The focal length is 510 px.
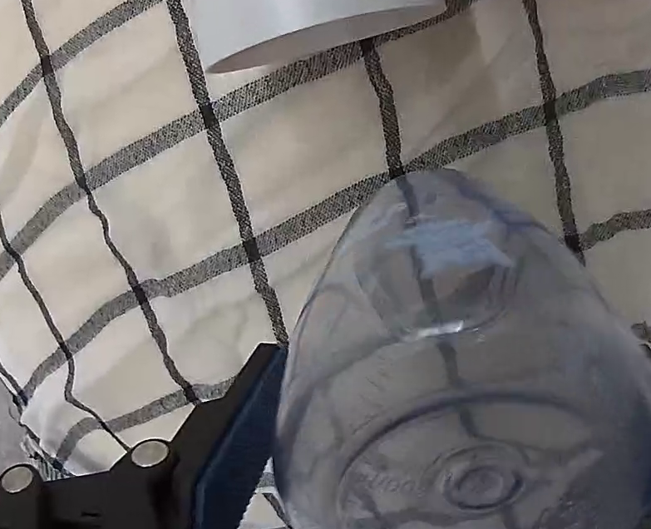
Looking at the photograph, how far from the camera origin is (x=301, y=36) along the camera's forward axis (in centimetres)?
11.6

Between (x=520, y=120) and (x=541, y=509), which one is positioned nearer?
(x=541, y=509)

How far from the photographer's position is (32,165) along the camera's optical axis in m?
0.188

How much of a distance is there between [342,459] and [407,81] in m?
0.124

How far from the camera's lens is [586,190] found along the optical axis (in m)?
0.165

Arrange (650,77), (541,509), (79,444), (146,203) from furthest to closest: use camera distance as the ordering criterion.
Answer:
(79,444)
(146,203)
(650,77)
(541,509)

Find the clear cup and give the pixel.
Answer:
[467,421]

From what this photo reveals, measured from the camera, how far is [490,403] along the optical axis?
73 mm

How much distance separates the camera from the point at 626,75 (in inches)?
5.80

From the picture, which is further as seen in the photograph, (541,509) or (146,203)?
(146,203)

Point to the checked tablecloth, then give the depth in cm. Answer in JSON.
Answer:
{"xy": [625, 55], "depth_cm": 14.4}

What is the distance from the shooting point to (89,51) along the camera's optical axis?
0.168 m

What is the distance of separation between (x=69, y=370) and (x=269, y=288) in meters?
0.119

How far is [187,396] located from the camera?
0.220 meters

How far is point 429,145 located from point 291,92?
0.166 ft

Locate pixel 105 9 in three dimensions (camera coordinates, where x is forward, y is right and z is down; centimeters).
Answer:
(16.2, -8.8, -9.0)

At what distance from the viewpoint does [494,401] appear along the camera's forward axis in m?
0.073

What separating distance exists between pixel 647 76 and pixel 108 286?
0.745ft

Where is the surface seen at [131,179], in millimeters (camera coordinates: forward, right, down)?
(185, -76, -30)
